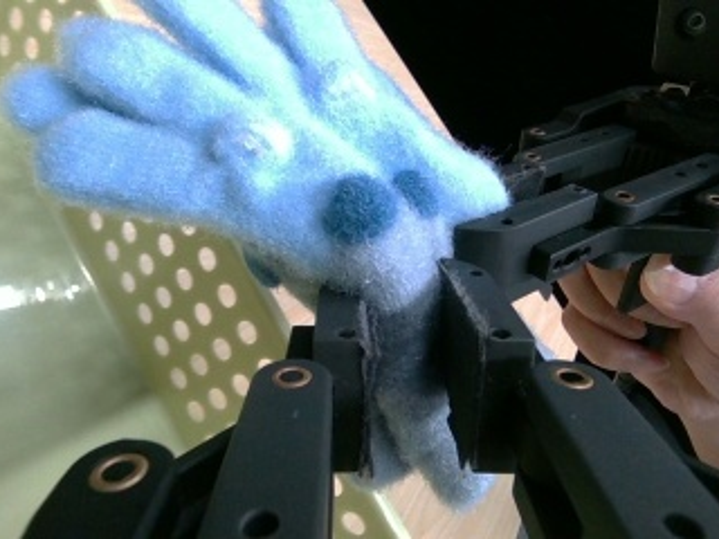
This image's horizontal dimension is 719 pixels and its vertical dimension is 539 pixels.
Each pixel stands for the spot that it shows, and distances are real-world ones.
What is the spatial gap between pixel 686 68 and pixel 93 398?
249mm

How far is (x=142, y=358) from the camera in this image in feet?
0.680

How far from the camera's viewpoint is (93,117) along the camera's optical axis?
0.101 metres

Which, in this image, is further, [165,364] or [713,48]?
[165,364]

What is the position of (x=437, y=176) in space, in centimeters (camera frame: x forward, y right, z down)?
(11.0, 1.7, -2.1)

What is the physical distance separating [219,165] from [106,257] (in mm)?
144

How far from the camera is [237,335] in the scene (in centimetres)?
17.6

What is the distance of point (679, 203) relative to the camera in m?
0.131

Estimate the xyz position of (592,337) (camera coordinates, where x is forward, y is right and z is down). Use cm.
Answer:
(20.0, 9.6, 2.8)

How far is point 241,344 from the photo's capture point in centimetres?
17.6

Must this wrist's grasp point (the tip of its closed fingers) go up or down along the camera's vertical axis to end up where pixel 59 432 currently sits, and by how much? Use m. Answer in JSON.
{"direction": "down", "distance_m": 0.053}

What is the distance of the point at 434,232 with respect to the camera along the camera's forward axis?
106 millimetres

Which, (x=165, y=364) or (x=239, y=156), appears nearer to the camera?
(x=239, y=156)

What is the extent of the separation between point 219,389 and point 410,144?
5.04 inches

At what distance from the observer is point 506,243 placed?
0.383 feet

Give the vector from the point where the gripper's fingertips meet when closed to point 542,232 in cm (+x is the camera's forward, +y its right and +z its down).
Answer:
(0.9, 3.7, -1.7)

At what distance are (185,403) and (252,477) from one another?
170 millimetres

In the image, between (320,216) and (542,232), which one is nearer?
(320,216)

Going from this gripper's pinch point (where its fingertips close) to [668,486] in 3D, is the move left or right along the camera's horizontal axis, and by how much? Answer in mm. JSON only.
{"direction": "right", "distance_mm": 18}

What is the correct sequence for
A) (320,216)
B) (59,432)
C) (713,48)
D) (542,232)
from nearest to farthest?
1. (320,216)
2. (542,232)
3. (713,48)
4. (59,432)

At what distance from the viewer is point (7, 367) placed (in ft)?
0.583

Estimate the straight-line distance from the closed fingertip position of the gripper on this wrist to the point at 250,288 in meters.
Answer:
0.072

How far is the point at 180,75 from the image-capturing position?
0.096 meters

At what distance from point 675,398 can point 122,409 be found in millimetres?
228

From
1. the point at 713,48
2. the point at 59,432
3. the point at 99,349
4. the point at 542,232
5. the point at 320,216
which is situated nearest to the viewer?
the point at 320,216

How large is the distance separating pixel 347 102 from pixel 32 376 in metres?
0.164

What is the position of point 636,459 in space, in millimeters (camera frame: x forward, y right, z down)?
(45, 26, 18)
